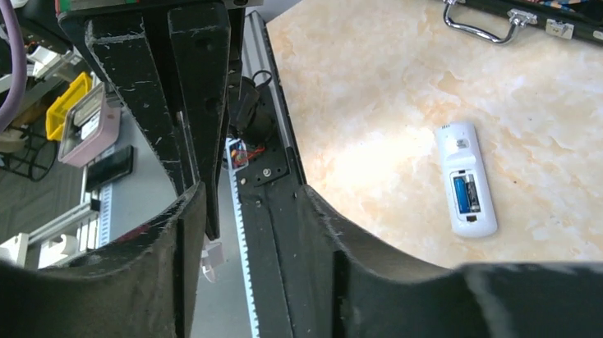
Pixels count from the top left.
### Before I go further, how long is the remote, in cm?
Best guess, 14.3 centimeters.

